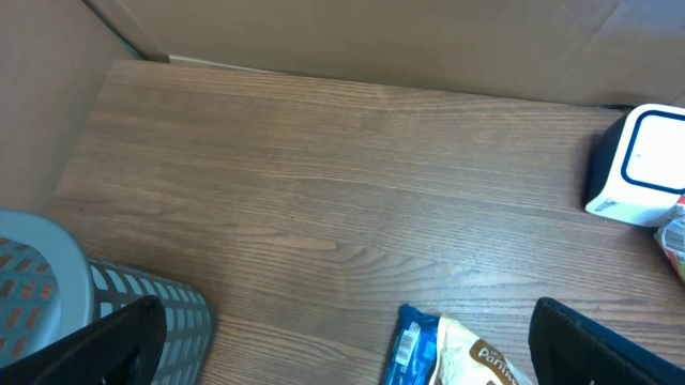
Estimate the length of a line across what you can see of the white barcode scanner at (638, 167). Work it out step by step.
Real size: about 13.9 cm
Edges: (632, 222), (646, 105)
Size in the image = sqrt((646 - 632)^2 + (222 - 105)^2) = 118 px
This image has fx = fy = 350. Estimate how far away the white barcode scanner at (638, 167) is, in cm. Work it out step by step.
Distance = focal length * real size / size in the image = 350 * 13.9 / 118 = 41.2 cm
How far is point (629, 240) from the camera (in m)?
0.433
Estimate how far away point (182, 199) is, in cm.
52.9
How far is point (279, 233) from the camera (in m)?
0.493
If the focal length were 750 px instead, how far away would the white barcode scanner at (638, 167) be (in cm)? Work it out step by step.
Distance = focal length * real size / size in the image = 750 * 13.9 / 118 = 88.3 cm
